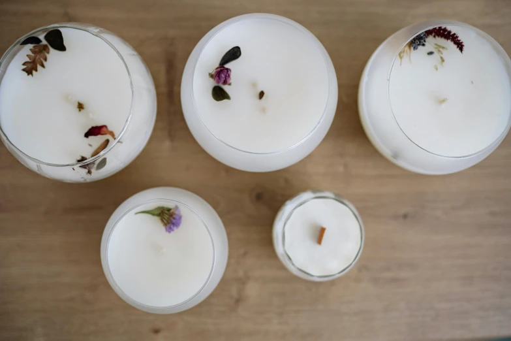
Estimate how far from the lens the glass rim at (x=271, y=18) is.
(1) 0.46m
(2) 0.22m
1
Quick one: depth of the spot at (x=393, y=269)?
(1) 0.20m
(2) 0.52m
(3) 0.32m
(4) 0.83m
2
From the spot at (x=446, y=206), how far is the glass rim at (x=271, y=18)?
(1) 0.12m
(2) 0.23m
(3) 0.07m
2
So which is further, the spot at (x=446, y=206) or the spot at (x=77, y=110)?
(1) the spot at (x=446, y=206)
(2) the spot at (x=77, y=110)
1
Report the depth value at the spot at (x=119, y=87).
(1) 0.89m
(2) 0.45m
2
